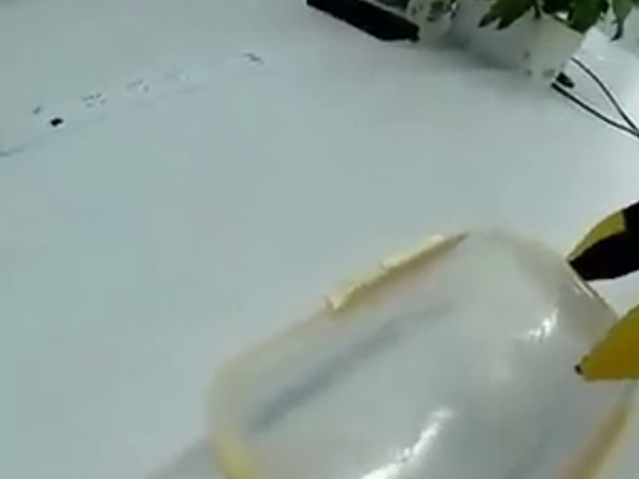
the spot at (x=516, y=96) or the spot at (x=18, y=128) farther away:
The spot at (x=516, y=96).
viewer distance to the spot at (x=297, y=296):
9.7 in.
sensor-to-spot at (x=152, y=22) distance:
19.3 in.
